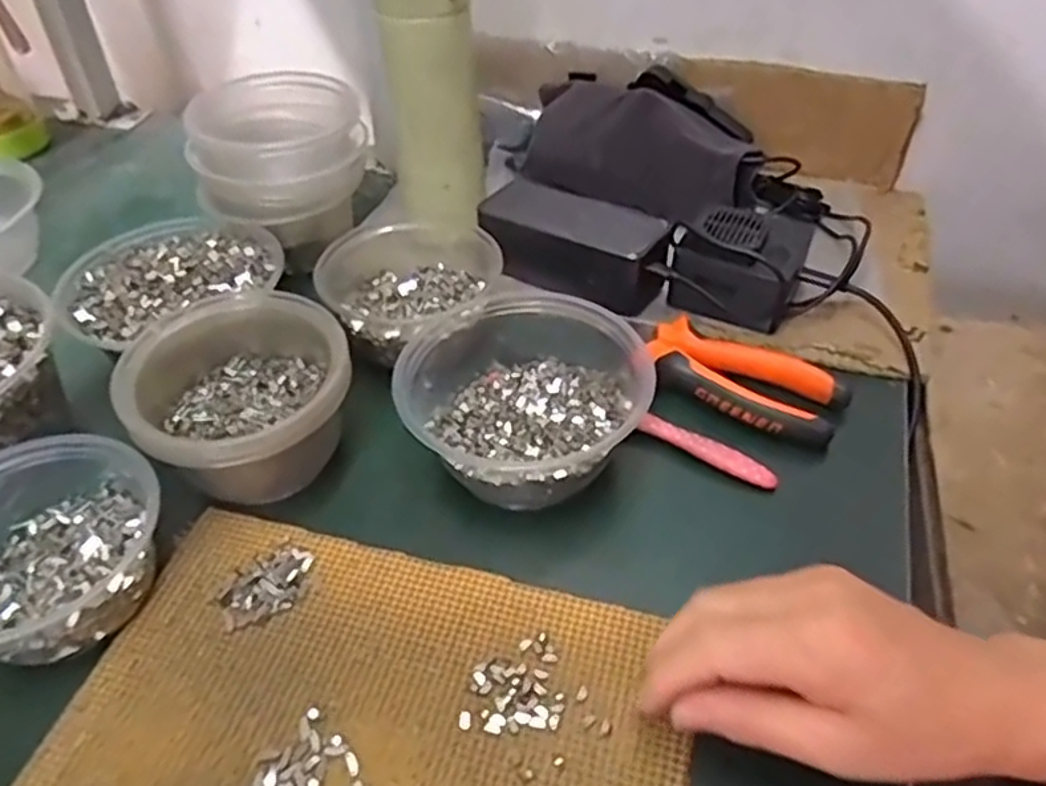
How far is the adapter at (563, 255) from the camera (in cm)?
56.1
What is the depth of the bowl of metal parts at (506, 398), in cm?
44.9
